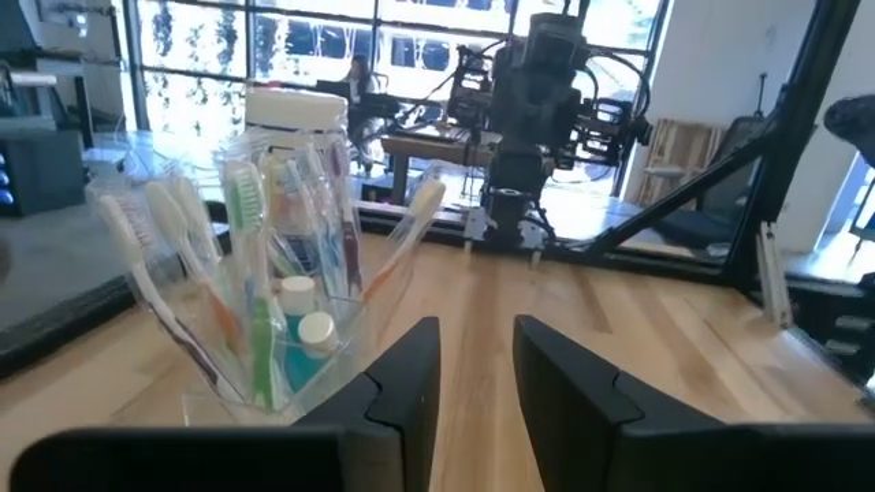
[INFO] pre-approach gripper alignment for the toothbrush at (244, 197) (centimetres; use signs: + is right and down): -10.8, -0.5
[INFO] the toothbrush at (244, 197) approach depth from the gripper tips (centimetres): 11.8
